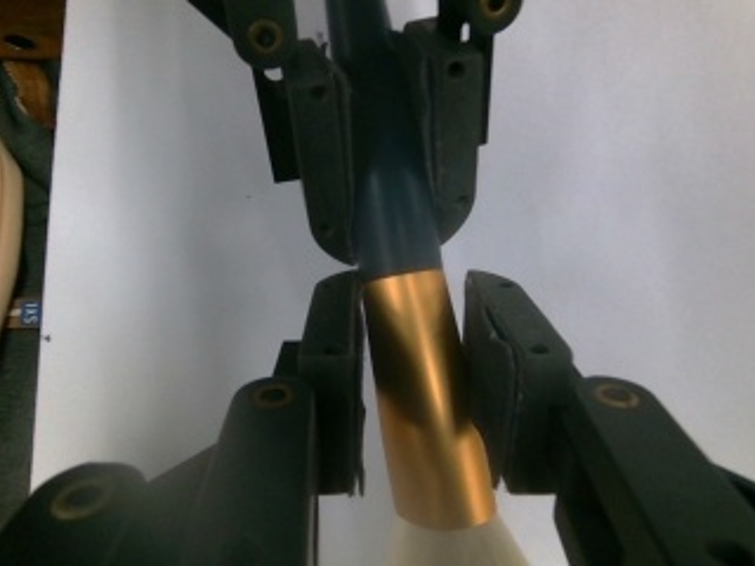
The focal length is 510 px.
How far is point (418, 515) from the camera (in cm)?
8.3
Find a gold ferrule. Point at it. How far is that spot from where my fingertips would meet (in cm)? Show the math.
Where the fingertips would meet: pixel (407, 312), depth ≈ 11.2 cm
Gold ferrule: pixel (435, 453), depth ≈ 8.3 cm
Ahead = object depth - fingertip depth = 8.3 - 11.2 = -2.9 cm
Right of the fingertips ≈ 0.2 cm
Down from the fingertips ≈ 2.1 cm
Distance = √(ahead² + right² + down²) = √((-2.9)² + 0.2² + 2.1²) = 3.6 cm
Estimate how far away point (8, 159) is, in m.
0.243
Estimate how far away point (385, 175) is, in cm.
8.6
